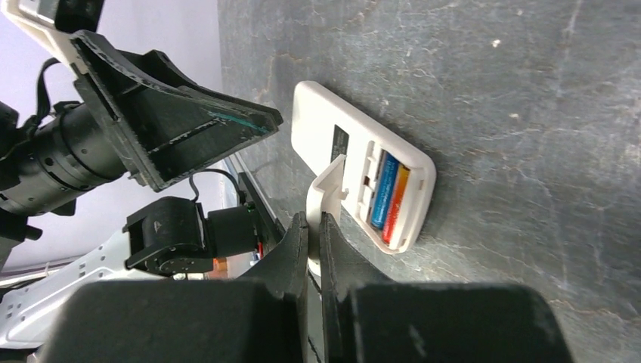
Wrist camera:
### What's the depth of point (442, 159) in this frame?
About 14.1 cm

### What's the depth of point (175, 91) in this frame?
About 20.0 cm

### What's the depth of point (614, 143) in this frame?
About 8.6 cm

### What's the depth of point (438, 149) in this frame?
About 14.3 cm

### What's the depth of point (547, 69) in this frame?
About 9.9 cm

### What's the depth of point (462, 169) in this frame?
About 13.3 cm

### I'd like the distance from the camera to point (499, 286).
About 3.4 cm

